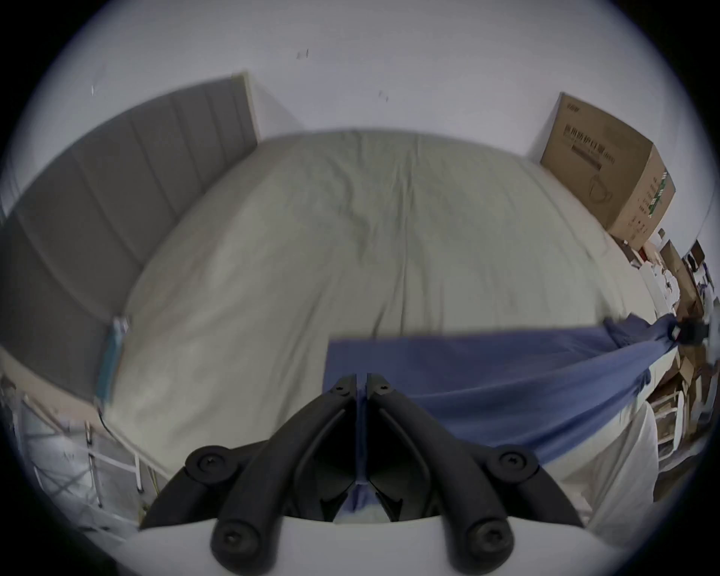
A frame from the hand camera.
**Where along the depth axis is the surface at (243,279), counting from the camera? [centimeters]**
About 28.7 cm.

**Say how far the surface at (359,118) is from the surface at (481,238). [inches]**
Around 32.2 in, point to point.

